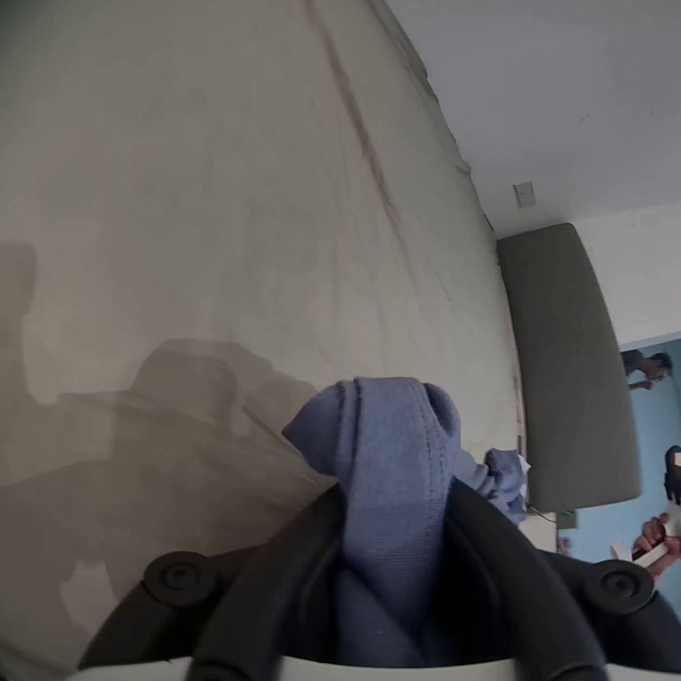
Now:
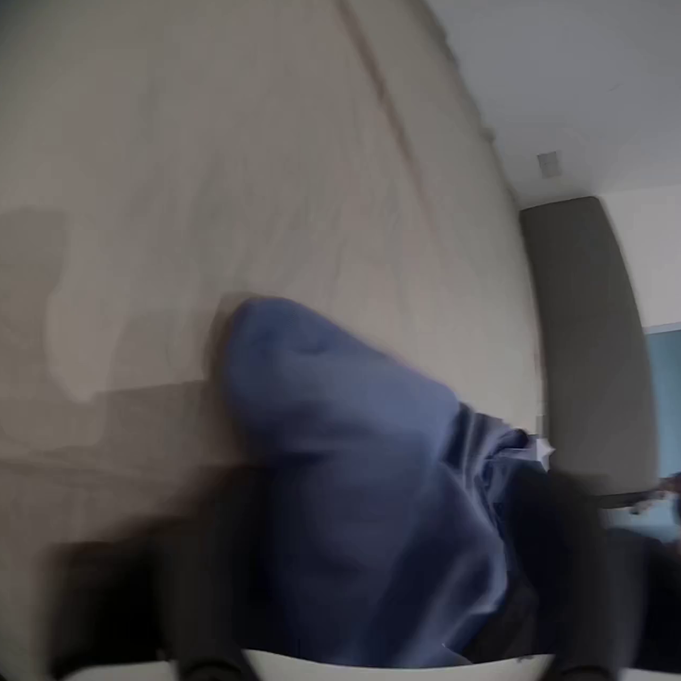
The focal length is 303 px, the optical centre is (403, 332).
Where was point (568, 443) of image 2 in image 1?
[547, 459]
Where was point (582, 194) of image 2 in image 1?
[557, 222]
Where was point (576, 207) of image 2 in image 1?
[551, 234]
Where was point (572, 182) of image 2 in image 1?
[547, 211]
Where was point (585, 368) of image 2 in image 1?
[562, 386]
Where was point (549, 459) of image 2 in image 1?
[528, 476]
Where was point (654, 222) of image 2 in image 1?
[625, 244]
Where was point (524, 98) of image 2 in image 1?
[499, 134]
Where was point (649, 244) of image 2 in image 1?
[621, 266]
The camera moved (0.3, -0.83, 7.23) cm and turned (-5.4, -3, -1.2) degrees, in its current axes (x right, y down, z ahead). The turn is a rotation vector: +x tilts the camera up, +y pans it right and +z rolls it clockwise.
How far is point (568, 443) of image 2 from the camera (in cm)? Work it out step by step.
In image 1: (547, 459)
Lens distortion: too large to triangulate
Depth by eye ≈ 102.9 cm
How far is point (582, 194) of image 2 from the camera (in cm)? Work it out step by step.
In image 1: (557, 222)
Lens distortion: too large to triangulate
Depth by eye ≈ 143.5 cm
